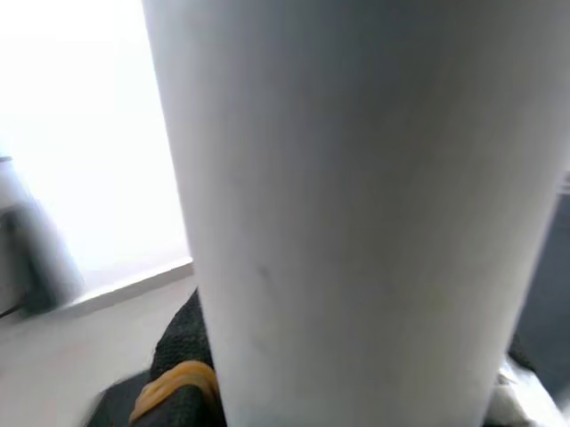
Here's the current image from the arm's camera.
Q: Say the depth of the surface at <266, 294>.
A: About 2.2 inches.
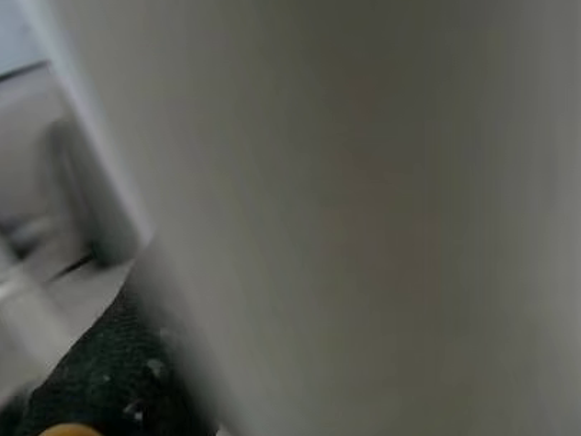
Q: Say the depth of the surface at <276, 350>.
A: About 2.5 inches.
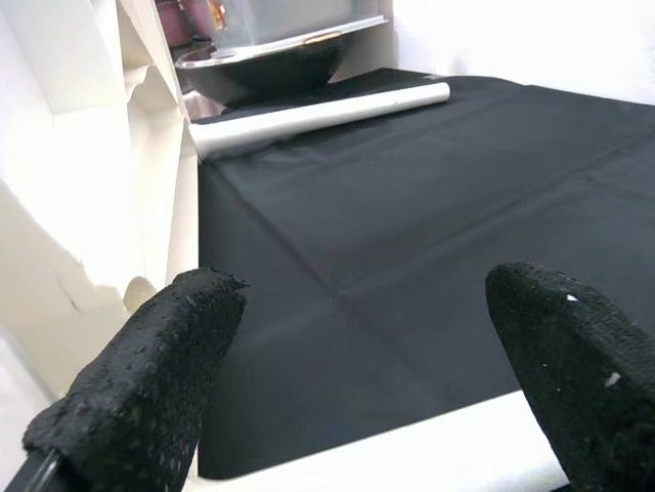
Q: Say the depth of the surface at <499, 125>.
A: About 21.6 inches.
